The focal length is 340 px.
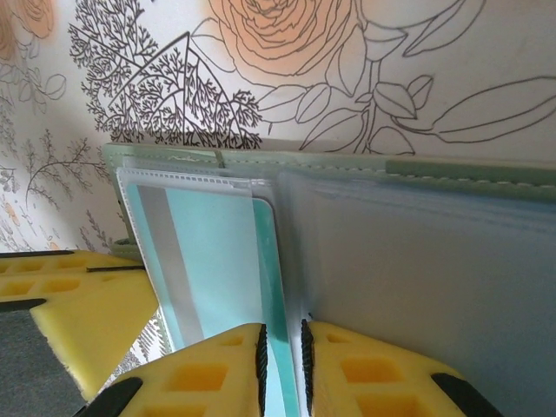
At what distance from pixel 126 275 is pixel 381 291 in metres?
0.089

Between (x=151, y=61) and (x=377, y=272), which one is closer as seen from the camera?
(x=377, y=272)

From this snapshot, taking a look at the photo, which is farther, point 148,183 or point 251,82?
point 148,183

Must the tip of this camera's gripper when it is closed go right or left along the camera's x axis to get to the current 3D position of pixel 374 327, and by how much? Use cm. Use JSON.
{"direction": "right", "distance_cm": 2.1}

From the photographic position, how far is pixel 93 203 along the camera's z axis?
0.506ft

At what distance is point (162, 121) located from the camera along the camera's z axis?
0.342 ft

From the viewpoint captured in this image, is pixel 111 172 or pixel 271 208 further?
pixel 111 172

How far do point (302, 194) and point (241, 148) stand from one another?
23 millimetres

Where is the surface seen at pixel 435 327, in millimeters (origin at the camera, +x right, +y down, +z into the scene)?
(33, 25, 72)

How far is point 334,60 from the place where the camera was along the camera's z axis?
6.7 centimetres

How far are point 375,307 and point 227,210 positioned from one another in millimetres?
45

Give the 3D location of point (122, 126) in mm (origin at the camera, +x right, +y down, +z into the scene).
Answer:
(-55, -29, 118)

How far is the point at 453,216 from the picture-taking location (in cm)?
6.3

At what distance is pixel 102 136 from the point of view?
128 mm

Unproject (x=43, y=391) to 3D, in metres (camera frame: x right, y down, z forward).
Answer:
(-0.070, 0.054, 0.098)

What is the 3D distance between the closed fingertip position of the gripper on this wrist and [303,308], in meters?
0.009

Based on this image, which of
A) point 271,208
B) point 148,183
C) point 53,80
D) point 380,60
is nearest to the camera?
point 380,60

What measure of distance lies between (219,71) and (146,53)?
2.8 centimetres

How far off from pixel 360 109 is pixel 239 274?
0.189 feet

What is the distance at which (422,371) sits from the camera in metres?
0.064

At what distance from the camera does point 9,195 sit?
8.74 inches

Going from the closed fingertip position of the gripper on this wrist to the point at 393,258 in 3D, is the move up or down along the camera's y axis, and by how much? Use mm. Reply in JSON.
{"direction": "up", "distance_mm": 25}

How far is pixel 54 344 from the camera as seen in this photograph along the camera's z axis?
0.097 metres

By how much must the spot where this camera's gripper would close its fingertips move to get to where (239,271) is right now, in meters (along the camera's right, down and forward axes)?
(-0.013, -0.017, 0.006)

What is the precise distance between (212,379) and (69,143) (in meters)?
0.124

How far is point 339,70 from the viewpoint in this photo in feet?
0.222

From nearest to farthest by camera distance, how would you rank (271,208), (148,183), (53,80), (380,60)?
1. (380,60)
2. (271,208)
3. (148,183)
4. (53,80)
